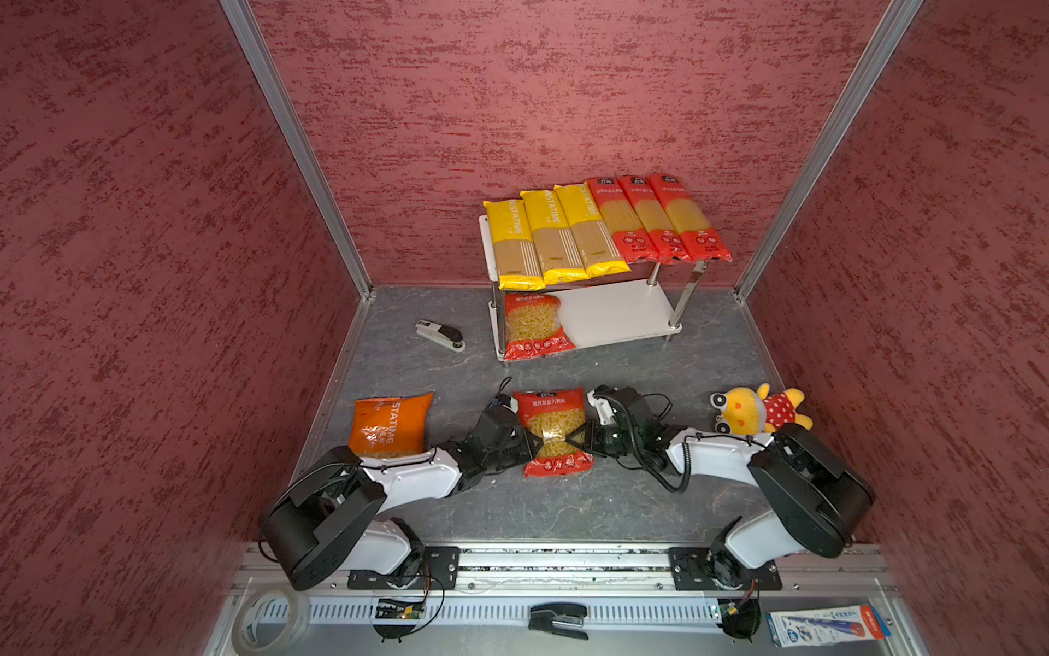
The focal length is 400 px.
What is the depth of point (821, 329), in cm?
93.9
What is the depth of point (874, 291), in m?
0.793
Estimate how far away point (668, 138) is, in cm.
89.7
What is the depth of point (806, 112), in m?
0.863
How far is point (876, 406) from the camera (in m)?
0.787
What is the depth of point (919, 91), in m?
0.704
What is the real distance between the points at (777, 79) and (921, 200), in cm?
35.8
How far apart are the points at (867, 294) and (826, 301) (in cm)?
11.6
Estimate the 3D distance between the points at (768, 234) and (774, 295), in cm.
17.4
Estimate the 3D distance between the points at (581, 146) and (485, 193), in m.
0.262
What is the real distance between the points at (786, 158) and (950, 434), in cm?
65.5
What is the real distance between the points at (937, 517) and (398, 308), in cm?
126.1
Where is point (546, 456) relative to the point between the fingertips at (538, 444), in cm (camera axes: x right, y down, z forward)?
1.8, 1.6, -3.3
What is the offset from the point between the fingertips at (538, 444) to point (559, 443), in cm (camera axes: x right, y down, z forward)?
4.6, -0.3, -0.7
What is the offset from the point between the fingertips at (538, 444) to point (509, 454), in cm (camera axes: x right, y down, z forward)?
-5.6, -1.6, -12.0
